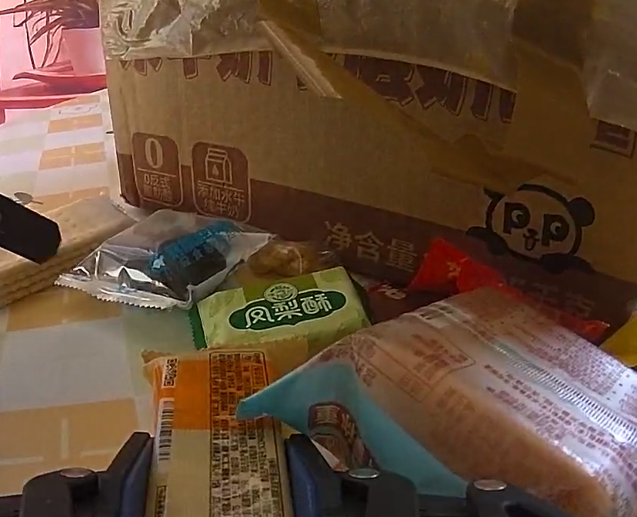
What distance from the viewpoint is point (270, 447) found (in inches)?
4.80

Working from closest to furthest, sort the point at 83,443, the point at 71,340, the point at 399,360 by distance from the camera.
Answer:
the point at 399,360 < the point at 83,443 < the point at 71,340

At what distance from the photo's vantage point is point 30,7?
2.607ft

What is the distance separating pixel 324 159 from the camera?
0.26 meters

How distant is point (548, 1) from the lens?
18.3cm

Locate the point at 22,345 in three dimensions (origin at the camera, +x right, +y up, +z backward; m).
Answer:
(-0.126, -0.036, -0.222)

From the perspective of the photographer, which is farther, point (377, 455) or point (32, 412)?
point (32, 412)

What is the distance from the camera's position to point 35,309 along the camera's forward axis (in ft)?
0.81

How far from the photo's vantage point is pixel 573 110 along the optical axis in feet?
0.65

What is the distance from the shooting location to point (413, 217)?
0.25 meters

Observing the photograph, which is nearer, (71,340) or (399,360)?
(399,360)

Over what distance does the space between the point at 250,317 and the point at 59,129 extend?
0.39 metres

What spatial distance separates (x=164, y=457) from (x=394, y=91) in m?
0.17

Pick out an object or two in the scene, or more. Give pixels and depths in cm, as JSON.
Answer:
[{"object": "orange bar", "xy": [220, 479], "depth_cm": 11.3}]

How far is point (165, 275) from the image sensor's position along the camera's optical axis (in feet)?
0.77

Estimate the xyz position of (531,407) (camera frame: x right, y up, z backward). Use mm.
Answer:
(52, -34, -128)

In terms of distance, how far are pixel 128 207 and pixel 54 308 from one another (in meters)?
0.11

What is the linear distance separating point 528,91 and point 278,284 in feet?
0.42
